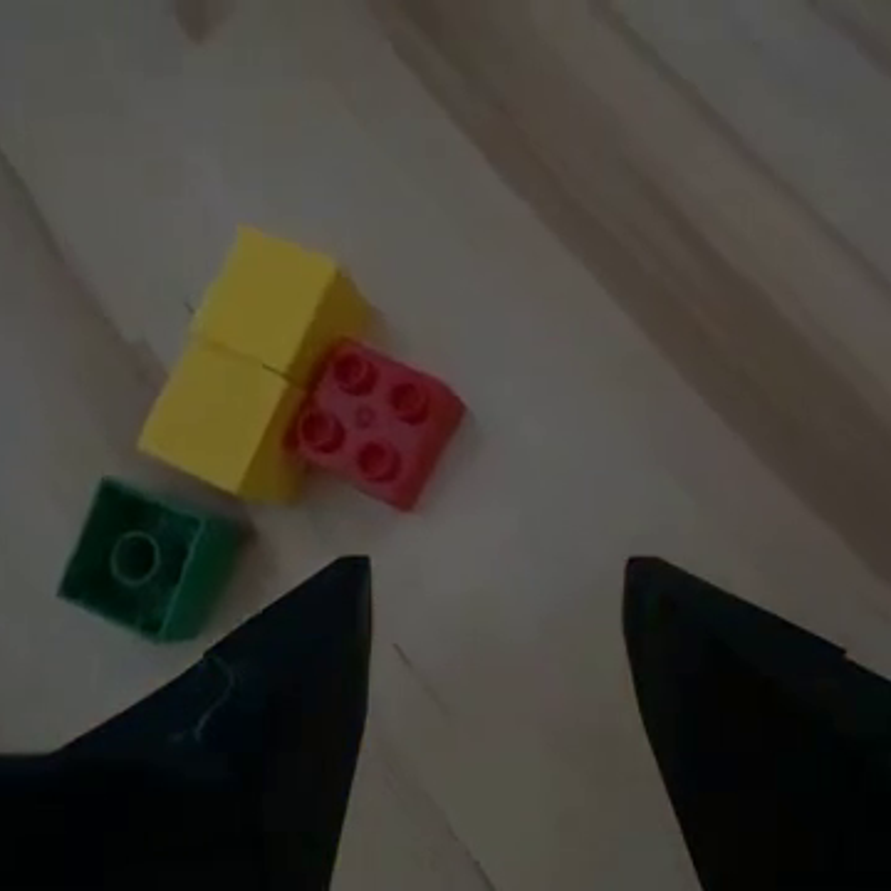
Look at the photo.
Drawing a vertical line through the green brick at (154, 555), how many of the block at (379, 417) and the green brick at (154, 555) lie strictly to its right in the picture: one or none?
one

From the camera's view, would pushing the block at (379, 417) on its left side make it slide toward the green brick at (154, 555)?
no

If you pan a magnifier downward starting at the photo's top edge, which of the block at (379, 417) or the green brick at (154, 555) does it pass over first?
the block

